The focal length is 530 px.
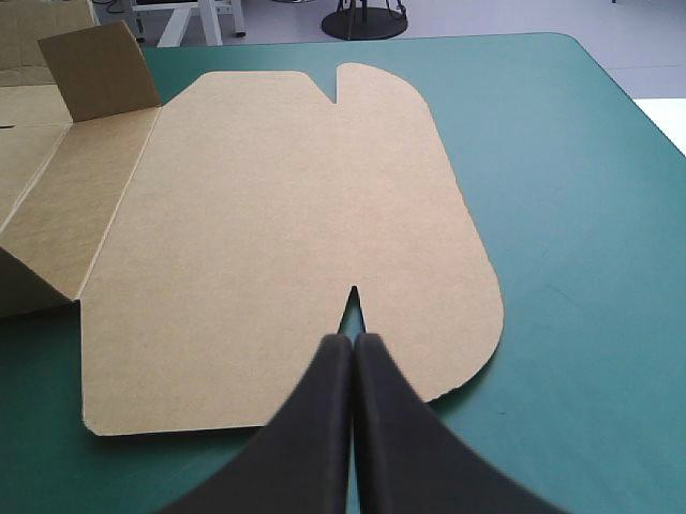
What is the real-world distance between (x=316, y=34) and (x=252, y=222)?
2523mm

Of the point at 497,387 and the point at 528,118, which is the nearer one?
the point at 497,387

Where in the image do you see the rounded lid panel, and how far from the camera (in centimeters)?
(279, 213), 42.3 centimeters

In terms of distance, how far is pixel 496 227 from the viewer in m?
0.415

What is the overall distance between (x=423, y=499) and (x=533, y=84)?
623mm

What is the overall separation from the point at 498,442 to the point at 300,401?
22.7 cm

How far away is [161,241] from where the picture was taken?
39.7 centimetres

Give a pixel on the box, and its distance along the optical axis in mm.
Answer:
(85, 183), 455 mm

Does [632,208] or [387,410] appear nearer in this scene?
[387,410]

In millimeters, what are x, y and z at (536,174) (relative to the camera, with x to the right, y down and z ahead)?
(173, -52, 472)

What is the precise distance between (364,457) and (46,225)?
402 mm

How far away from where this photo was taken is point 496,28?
2.723 meters

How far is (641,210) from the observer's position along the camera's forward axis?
43.3cm

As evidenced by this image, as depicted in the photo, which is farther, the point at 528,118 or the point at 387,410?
the point at 528,118

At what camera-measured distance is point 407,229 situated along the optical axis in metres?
0.409

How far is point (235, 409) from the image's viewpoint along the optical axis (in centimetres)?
29.2

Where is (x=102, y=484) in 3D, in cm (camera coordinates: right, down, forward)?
(-11.8, 12.5, 26.4)

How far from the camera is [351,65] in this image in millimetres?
640

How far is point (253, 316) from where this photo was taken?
1.122 ft
